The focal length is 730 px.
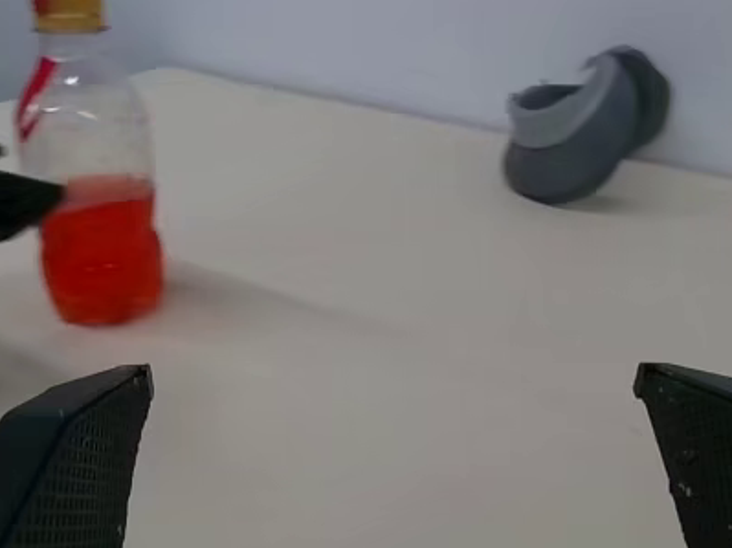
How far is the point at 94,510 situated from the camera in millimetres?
76

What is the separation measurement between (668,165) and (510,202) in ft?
0.573

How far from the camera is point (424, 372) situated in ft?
1.056

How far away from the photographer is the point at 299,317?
36.4 cm

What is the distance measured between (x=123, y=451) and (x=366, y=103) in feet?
2.252

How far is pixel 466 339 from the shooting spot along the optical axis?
349mm

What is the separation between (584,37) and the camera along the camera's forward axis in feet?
1.994

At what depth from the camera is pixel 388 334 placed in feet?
1.152

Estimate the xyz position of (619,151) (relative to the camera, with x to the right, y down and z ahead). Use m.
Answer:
(0.166, -0.080, 0.490)

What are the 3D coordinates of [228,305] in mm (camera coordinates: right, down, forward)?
(-71, 16, 371)

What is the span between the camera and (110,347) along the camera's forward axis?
33.1cm

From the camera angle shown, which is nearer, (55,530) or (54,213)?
(55,530)

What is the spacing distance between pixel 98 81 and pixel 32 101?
0.029m

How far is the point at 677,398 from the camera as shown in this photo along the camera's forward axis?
95 mm

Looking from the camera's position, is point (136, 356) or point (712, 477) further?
point (136, 356)

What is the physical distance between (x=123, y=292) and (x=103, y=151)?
0.069 m

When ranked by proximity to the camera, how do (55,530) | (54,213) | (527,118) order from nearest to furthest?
(55,530) < (54,213) < (527,118)

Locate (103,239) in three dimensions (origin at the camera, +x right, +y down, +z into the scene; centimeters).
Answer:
(-12.1, -1.6, 33.0)

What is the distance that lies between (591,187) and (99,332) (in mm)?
329

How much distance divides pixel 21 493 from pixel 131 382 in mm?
30

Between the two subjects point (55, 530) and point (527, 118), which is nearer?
point (55, 530)

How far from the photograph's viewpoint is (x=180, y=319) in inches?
14.06

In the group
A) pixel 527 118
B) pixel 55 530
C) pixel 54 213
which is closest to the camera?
pixel 55 530
